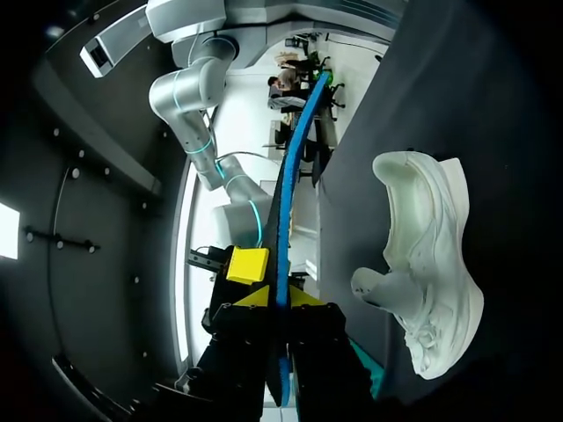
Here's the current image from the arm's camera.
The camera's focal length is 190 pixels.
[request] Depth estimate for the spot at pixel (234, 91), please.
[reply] about 3.87m
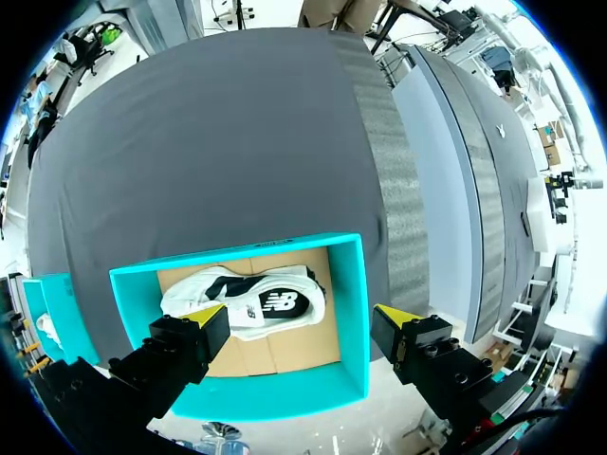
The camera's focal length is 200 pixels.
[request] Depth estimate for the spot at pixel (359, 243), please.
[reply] about 0.24m
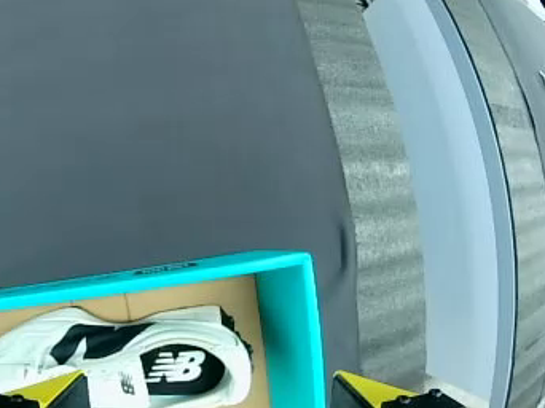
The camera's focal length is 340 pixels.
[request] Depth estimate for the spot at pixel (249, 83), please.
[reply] about 0.41m
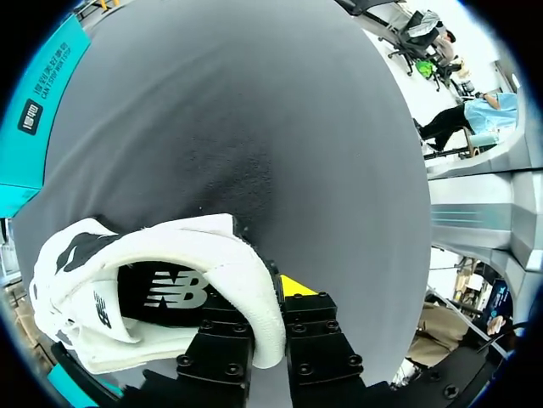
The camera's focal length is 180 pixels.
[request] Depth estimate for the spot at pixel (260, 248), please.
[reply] about 0.17m
